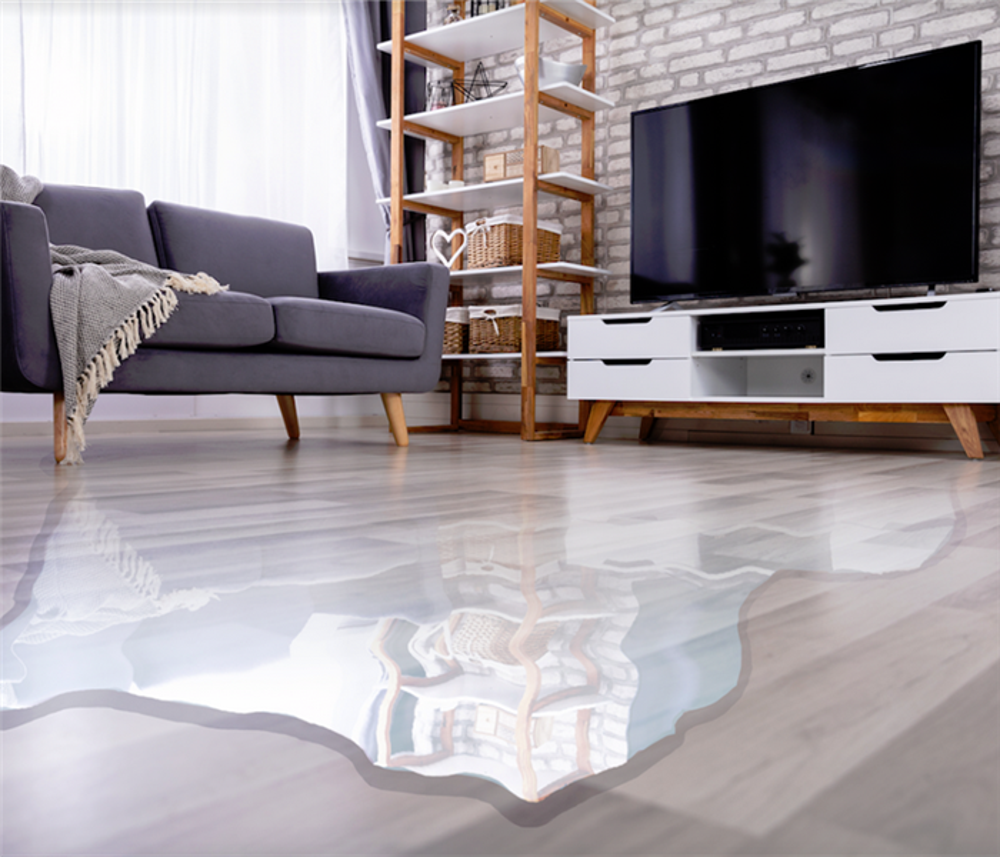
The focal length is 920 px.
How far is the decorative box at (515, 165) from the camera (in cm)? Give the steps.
Edges: (483, 168), (559, 157)
True size ~ 31.7 cm
Size in pixels = sqrt((559 - 483)**2 + (168 - 157)**2) = 77 px
Depth = focal length * true size / size in pixels = 920 * 31.7 / 77 = 378.8 cm
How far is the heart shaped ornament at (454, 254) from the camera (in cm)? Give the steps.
Edges: (451, 231), (450, 269)
True size ~ 16.8 cm
Size in pixels = sqrt((451 - 450)**2 + (269 - 231)**2) = 38 px
Depth = focal length * true size / size in pixels = 920 * 16.8 / 38 = 406.7 cm
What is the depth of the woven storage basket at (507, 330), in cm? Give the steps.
Edges: (468, 329), (558, 327)
True size ~ 38.1 cm
Size in pixels = sqrt((558 - 468)**2 + (329 - 327)**2) = 90 px
Depth = focal length * true size / size in pixels = 920 * 38.1 / 90 = 389.5 cm
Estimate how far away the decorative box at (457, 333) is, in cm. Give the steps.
Edges: (457, 306), (454, 353)
True size ~ 20.8 cm
Size in pixels = sqrt((457 - 454)**2 + (353 - 306)**2) = 47 px
Depth = focal length * true size / size in pixels = 920 * 20.8 / 47 = 407.1 cm
